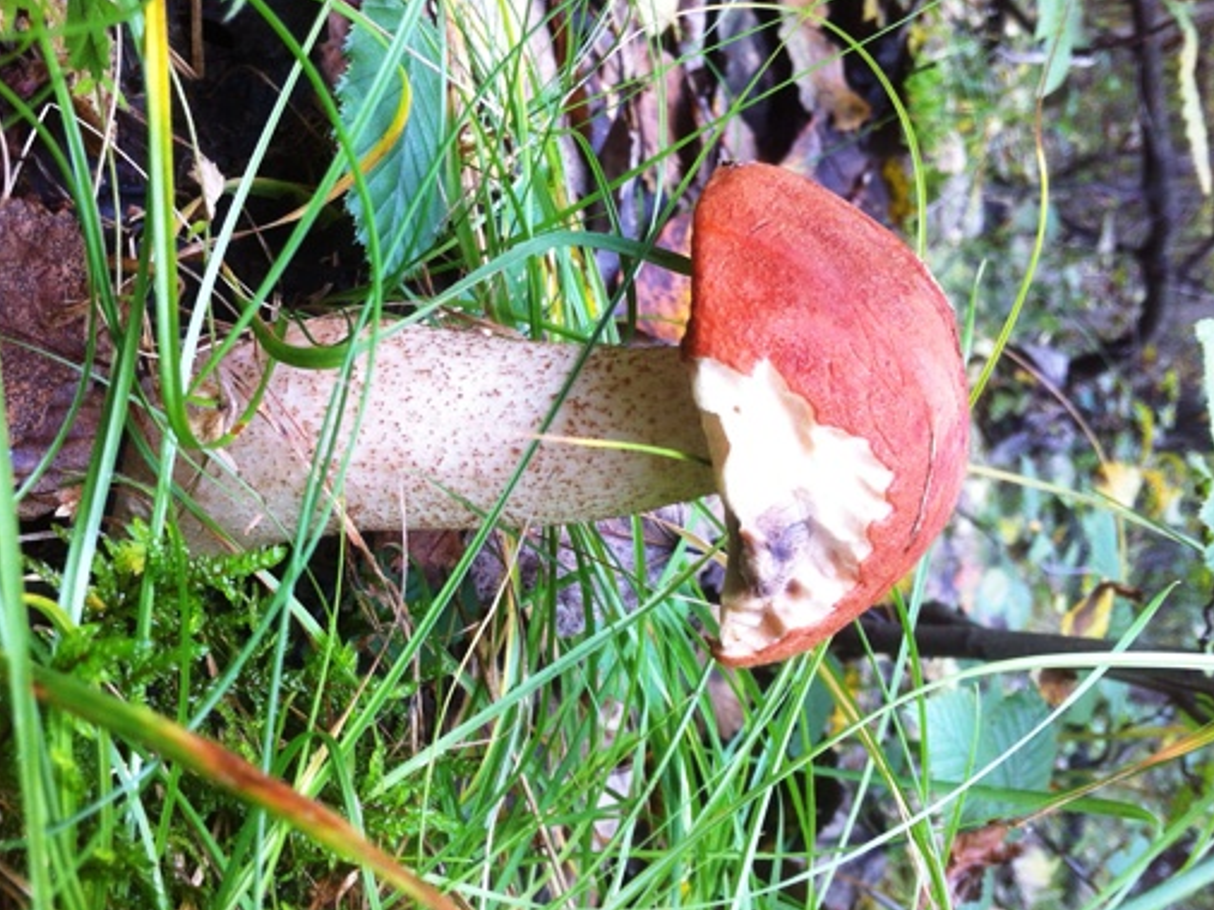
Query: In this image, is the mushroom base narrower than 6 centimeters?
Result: yes
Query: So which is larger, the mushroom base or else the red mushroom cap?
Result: That would be the mushroom base.
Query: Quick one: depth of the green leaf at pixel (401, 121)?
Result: Around 30.5 centimeters.
